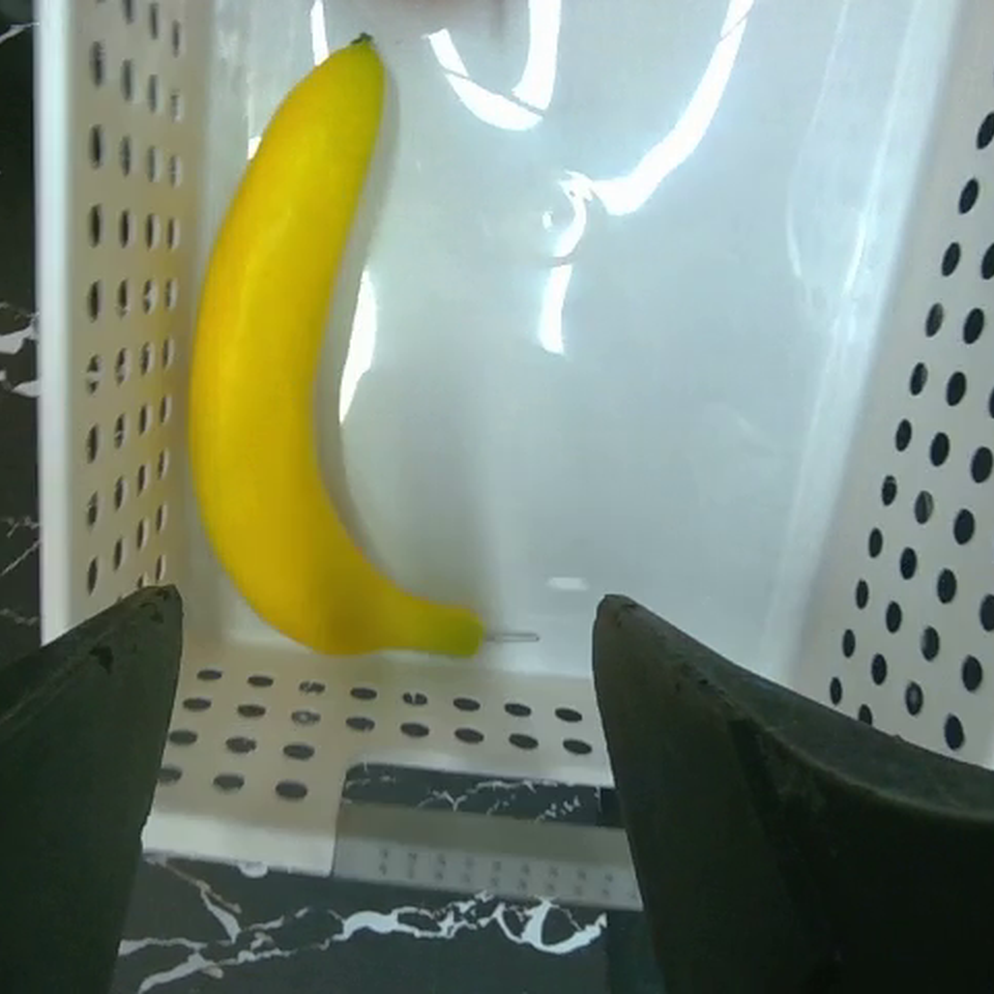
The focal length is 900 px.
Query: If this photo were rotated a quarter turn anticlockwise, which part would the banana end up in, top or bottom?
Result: bottom
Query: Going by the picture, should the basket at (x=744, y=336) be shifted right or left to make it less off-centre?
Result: left
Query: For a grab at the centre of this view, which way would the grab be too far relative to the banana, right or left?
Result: right
